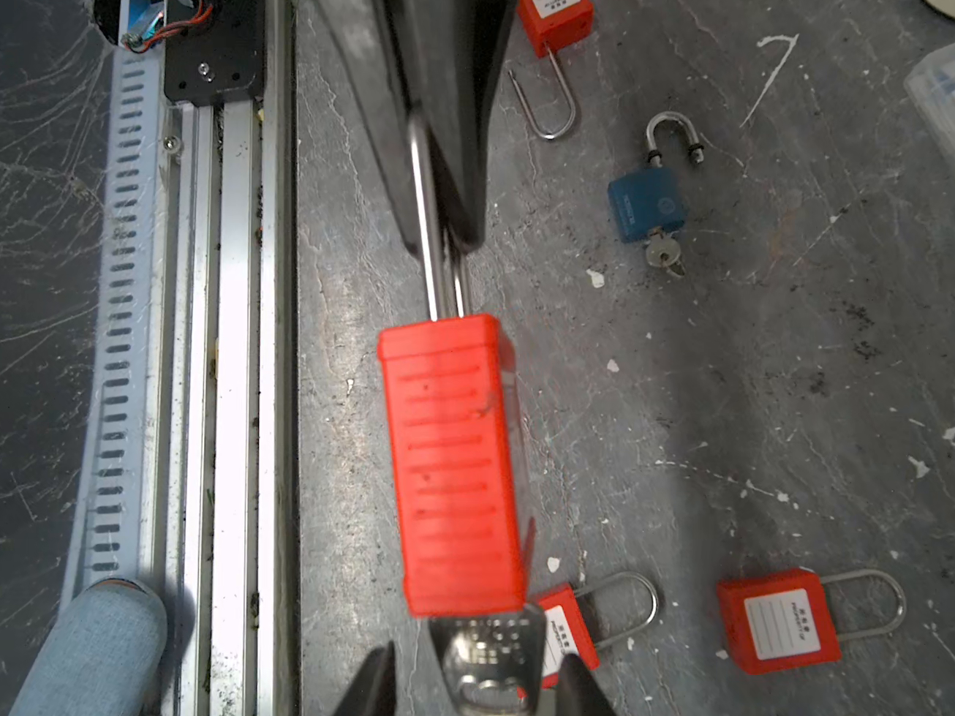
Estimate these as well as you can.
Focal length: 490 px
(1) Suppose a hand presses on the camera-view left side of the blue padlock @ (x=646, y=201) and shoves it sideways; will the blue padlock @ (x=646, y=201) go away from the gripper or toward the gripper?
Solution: Away from the gripper
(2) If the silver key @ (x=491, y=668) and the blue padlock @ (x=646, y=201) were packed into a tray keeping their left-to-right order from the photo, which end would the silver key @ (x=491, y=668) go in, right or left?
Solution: Left
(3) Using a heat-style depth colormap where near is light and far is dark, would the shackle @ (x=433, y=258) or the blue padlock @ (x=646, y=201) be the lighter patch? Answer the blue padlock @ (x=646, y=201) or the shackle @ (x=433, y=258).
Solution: The shackle
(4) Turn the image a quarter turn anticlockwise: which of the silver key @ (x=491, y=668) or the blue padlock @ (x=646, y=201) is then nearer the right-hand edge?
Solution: The silver key
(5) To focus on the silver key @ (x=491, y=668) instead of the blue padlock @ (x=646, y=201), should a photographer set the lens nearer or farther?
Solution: Nearer
